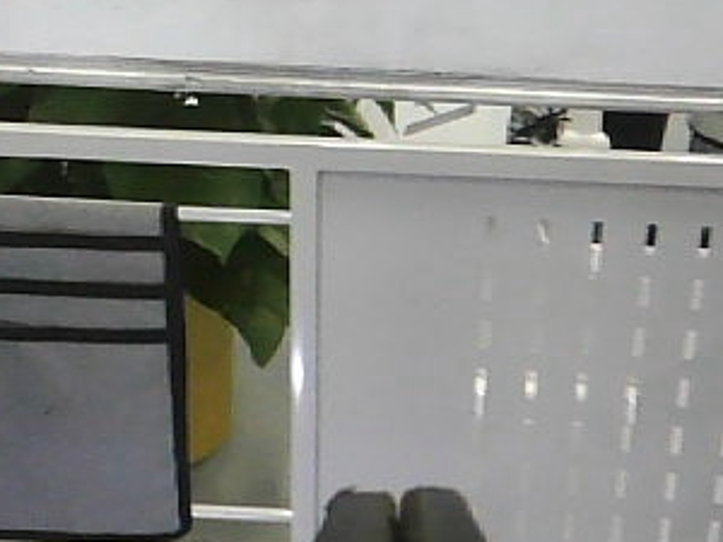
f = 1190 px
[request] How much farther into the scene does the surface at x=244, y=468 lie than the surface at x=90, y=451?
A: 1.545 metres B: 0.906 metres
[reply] B
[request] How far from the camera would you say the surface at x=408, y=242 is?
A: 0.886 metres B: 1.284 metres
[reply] A
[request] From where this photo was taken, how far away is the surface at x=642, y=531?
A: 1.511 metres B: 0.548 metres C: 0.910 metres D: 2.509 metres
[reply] C
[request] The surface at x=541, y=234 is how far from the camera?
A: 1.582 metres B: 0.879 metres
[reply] B
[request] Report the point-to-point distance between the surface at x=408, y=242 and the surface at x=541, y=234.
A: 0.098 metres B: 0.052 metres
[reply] A
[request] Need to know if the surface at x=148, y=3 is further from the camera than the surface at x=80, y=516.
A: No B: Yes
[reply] A
